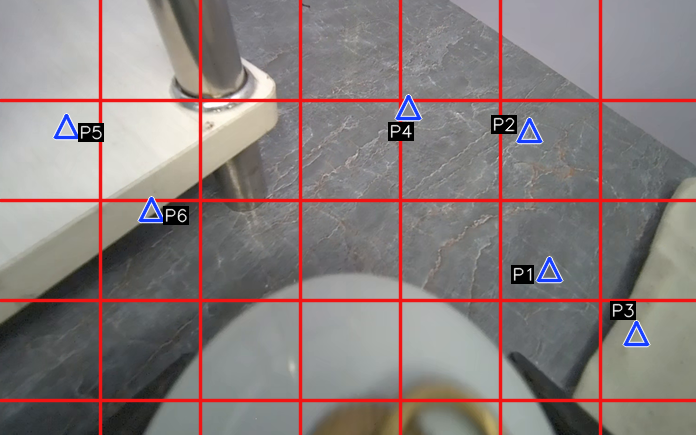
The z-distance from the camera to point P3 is 15 cm.
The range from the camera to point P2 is 23 cm.
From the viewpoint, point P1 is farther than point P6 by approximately 7 cm.
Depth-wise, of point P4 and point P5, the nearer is point P5.
